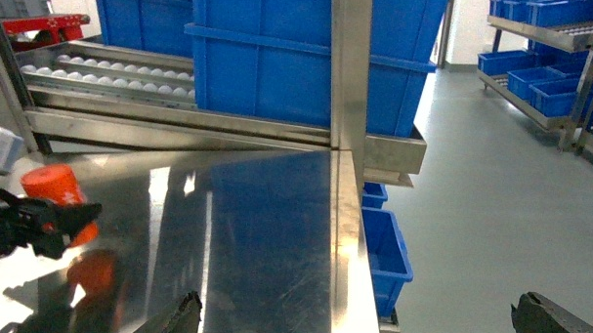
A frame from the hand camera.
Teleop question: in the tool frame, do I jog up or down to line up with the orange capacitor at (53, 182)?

Down.

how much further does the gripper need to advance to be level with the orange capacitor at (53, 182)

~29.1 centimetres.

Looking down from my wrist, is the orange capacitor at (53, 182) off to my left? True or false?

True.

